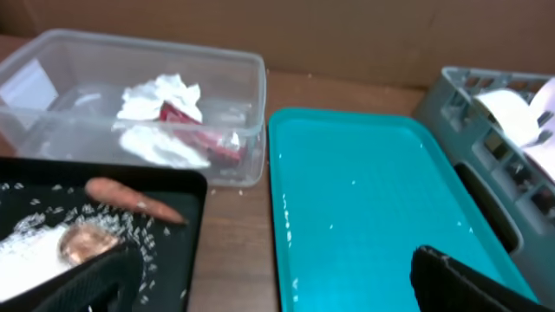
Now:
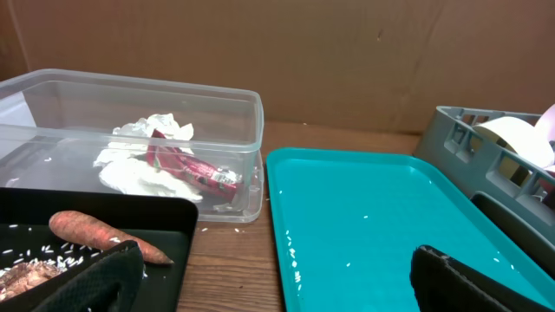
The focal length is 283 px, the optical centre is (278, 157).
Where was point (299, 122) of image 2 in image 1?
[304, 74]
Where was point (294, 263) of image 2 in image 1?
[287, 225]
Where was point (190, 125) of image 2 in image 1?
[196, 85]
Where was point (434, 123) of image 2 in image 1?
[437, 86]
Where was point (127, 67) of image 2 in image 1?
[129, 13]
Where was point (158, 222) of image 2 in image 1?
[174, 186]
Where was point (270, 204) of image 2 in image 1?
[269, 169]
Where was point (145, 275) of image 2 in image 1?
[168, 234]
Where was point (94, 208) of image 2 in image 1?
[119, 173]
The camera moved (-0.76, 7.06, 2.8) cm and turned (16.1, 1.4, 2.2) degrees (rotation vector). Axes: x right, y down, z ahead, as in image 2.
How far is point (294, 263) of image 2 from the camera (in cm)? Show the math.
Match in image 1: (287, 225)
Lens distortion: small
Without the rotation = (287, 225) rotated by (-16.1, -1.4, -2.2) degrees = (285, 317)
Parallax in y = 317 - 263 = 54 px
Pixels from centre = 317 - 157 = 160 px
Depth = (focal length · move down - pixels from centre · move ahead) / parallax = (283 · 7.06 - 160 · 2.8) / 54 = (1997.98 - 448) / 54 = 1549.98 / 54 = 28.7 cm
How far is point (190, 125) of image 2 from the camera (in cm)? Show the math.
Match in image 1: (196, 85)
Lens distortion: small
Without the rotation = (196, 85) rotated by (-16.1, -1.4, -2.2) degrees = (190, 169)
Parallax in y = 169 - 125 = 44 px
Pixels from centre = 169 - 157 = 12 px
Depth = (focal length · move down - pixels from centre · move ahead) / parallax = (283 · 7.06 - 12 · 2.8) / 44 = (1997.98 - 33.6) / 44 = 1964.38 / 44 = 44.6 cm
